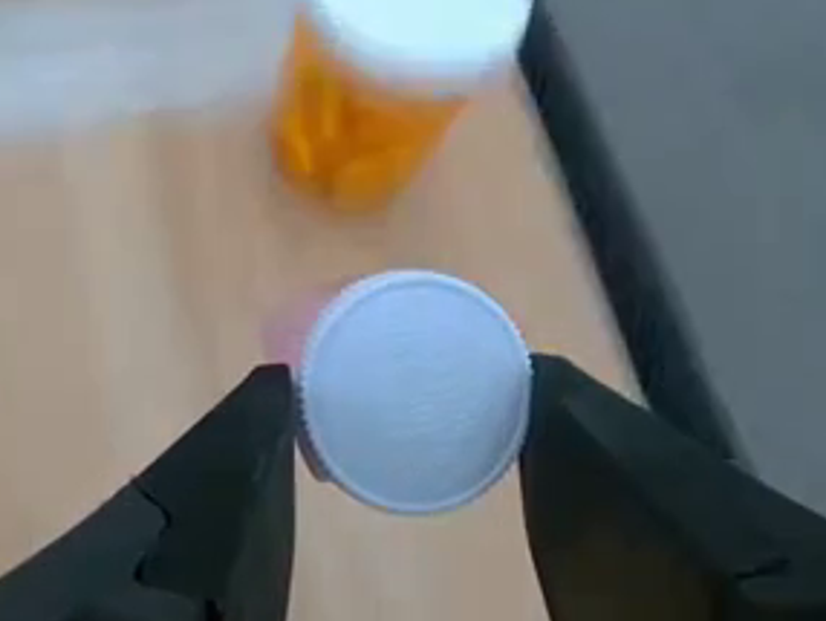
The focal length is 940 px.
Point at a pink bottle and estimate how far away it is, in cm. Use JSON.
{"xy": [411, 391], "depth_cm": 9.9}
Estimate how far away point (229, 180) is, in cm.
22.3
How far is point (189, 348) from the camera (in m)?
0.21
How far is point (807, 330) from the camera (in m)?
1.38
